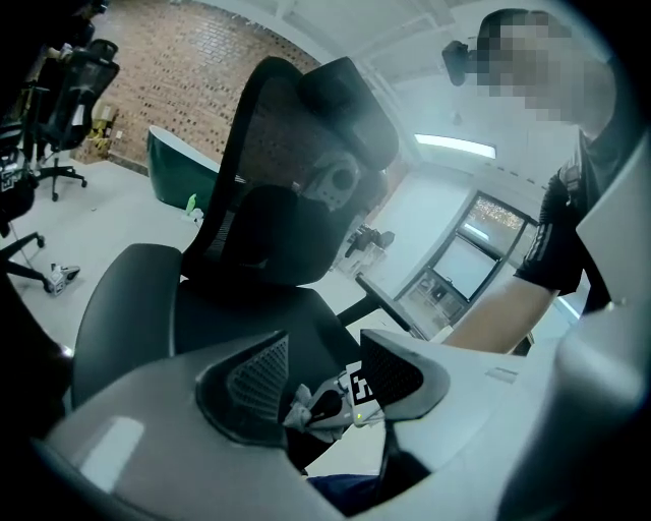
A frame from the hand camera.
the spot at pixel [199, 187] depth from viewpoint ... 1.239 m
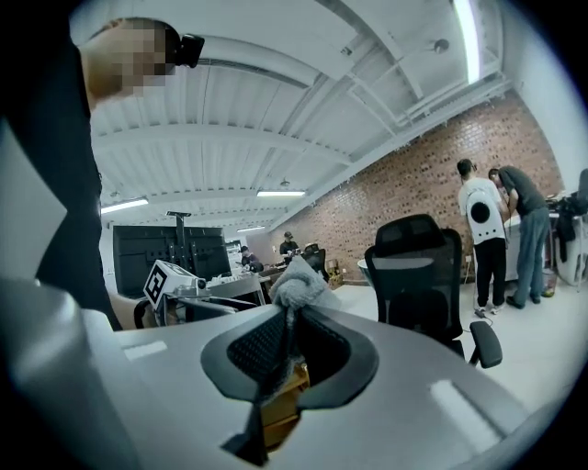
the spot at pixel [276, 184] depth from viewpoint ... 3.375 m
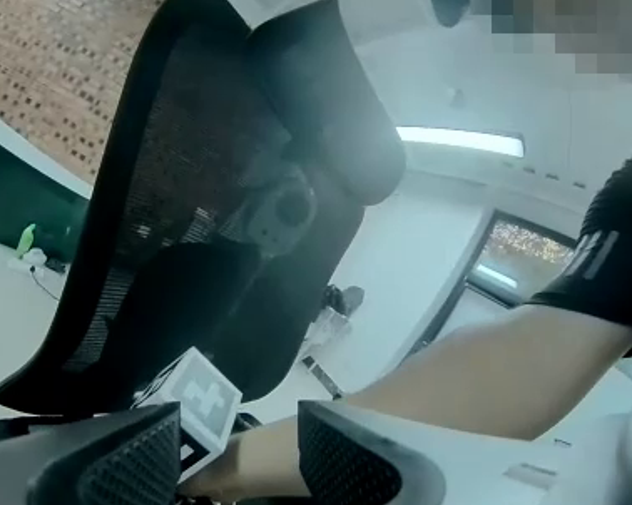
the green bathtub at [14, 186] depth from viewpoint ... 0.743 m
